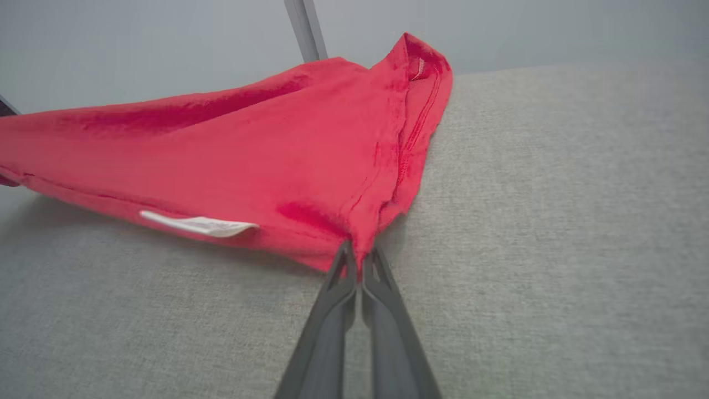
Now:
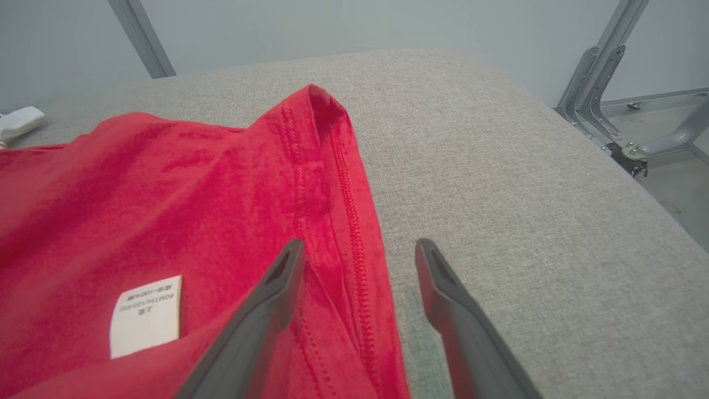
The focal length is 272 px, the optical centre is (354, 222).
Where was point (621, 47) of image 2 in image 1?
out of view
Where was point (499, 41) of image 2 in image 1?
out of view
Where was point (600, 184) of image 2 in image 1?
out of view
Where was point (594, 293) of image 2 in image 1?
out of view
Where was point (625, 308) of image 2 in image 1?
out of view
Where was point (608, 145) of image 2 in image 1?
out of view
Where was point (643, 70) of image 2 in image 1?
out of view
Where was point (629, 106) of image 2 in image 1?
out of view
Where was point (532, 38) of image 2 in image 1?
out of view
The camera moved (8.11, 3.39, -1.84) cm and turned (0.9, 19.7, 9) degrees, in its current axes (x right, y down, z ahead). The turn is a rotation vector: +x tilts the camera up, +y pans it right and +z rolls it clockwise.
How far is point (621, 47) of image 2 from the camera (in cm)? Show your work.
In image 1: out of view, so can't triangulate
Depth ~ 61.3 cm
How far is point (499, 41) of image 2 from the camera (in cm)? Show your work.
In image 1: out of view, so can't triangulate
Depth ~ 58.2 cm
